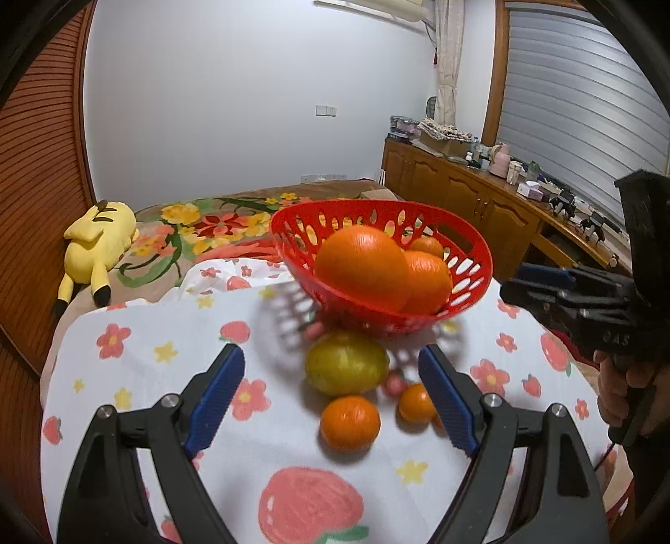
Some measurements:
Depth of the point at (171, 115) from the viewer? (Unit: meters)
approximately 1.316 m
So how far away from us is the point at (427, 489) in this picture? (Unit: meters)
approximately 0.146 m
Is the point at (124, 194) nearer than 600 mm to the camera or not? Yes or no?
no
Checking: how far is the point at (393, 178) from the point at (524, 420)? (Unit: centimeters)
approximately 232.3 cm
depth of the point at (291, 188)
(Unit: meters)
approximately 1.349 m
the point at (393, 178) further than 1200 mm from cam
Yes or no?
yes
